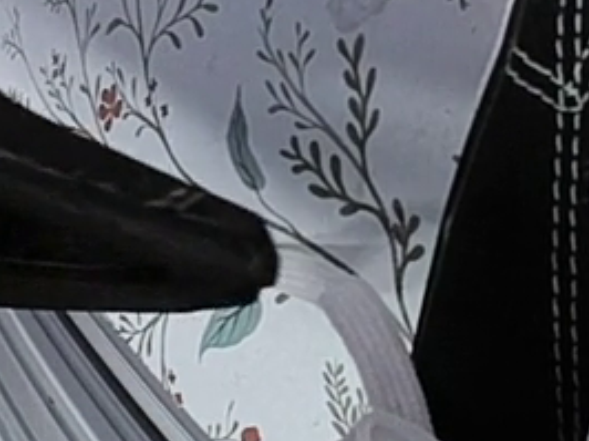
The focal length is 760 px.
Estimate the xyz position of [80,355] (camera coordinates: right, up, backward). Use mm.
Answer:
(-81, -50, -274)

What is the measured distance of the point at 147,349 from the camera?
0.772 ft

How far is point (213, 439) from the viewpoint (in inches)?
8.34

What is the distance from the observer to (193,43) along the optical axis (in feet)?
0.706

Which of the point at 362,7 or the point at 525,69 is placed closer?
the point at 525,69

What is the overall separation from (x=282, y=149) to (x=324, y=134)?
0.015m

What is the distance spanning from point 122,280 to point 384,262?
0.070 m

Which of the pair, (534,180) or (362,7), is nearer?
(534,180)

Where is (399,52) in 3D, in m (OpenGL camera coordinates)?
(0.022, 0.036, -0.159)

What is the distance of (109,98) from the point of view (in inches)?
9.95

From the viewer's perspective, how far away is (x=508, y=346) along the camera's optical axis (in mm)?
109

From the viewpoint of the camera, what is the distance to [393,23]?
16.0 centimetres

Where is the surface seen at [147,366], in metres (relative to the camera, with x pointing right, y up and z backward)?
(-0.047, -0.046, -0.235)

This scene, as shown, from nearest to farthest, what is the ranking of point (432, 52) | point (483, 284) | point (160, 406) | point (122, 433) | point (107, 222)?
1. point (107, 222)
2. point (483, 284)
3. point (432, 52)
4. point (160, 406)
5. point (122, 433)

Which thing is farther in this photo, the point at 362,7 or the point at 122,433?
the point at 122,433

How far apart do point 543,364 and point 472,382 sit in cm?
1.4

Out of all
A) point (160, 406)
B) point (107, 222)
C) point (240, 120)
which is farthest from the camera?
point (160, 406)

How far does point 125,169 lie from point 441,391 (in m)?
0.063

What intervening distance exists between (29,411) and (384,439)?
26.5 centimetres

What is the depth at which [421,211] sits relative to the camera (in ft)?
0.508

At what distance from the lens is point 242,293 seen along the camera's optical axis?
0.329 ft

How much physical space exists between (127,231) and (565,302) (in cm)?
5.9

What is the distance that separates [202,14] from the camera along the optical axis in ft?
0.699
